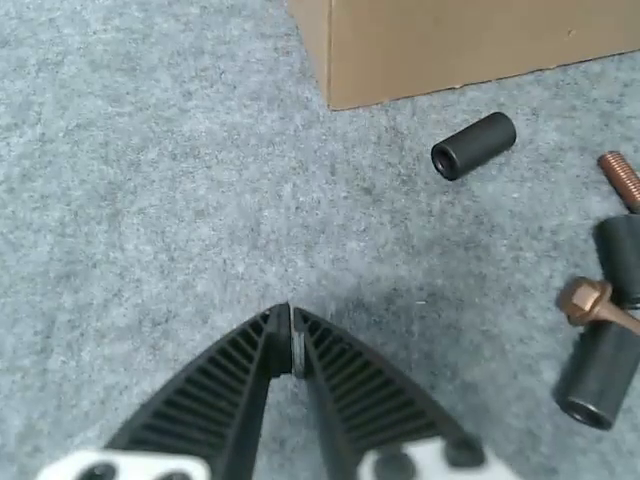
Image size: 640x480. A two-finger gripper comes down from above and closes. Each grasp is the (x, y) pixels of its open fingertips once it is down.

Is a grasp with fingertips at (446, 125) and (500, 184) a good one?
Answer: Yes

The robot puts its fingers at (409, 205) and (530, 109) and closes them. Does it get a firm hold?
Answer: Yes

